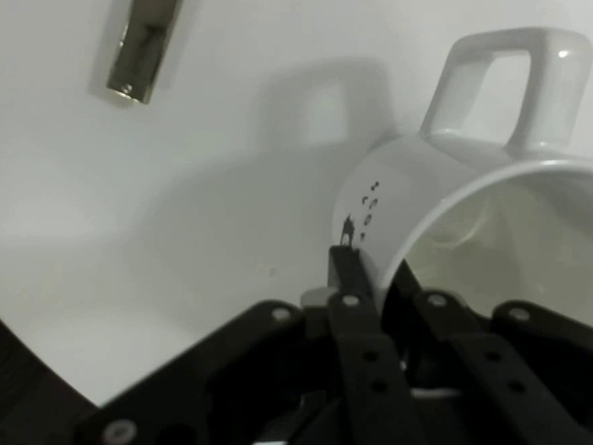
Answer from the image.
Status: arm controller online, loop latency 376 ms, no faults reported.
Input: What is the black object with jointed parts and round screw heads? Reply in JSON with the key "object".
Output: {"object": "gripper"}
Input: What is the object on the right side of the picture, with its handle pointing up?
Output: It is a white mug.
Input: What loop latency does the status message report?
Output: The reported loop latency is 376 ms.
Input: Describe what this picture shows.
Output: A black gripper is at the rim of a white mug lying on its side on a white surface, with a shiny metal object nearby.
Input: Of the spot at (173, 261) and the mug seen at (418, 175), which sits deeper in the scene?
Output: spot at (173, 261)
